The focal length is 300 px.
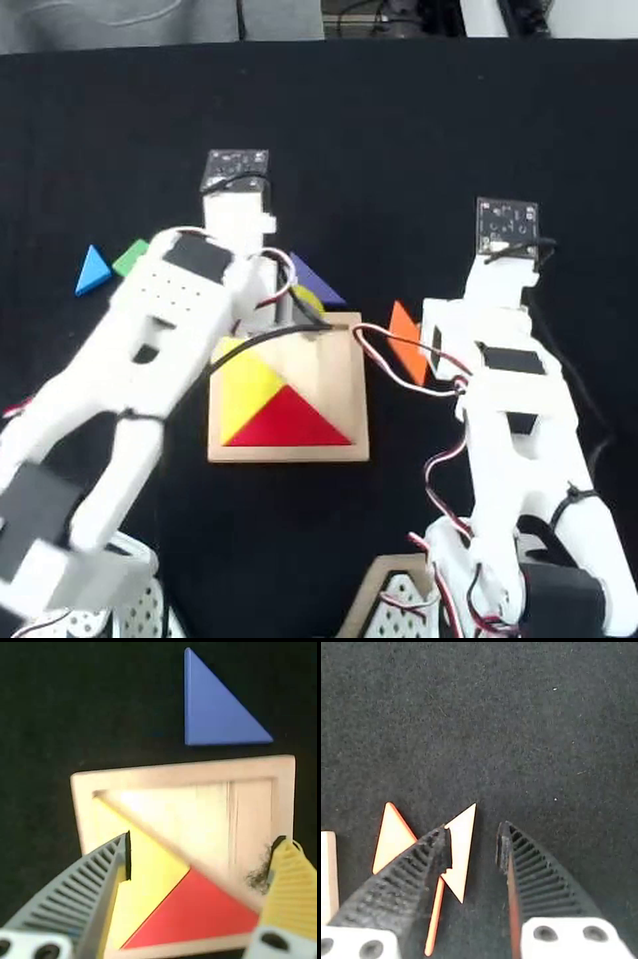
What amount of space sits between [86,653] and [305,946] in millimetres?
145

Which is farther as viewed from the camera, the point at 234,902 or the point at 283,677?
the point at 234,902

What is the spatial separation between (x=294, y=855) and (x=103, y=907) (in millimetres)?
71

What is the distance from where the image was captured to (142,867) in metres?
0.171

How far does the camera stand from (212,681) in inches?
5.73

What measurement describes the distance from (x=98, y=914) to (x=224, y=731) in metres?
0.107

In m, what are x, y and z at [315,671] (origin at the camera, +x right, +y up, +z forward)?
(0.080, 0.065, 0.156)

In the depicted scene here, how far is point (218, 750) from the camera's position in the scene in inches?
6.36

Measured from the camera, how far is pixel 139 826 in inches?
6.58

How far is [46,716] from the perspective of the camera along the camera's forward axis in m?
0.150

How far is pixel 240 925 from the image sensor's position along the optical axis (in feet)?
0.605

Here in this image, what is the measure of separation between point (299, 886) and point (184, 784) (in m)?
0.081

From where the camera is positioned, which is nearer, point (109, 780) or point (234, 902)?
point (109, 780)

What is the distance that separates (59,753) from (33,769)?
16 mm

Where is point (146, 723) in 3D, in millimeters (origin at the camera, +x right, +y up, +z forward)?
(-6, 40, 155)

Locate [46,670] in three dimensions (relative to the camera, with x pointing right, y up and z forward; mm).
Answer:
(-55, 63, 144)

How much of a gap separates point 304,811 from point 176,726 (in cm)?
8.8

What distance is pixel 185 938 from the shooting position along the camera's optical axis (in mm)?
185

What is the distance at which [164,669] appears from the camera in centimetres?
14.9

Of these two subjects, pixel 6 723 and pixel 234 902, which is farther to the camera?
pixel 234 902

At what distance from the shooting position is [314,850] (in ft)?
0.599
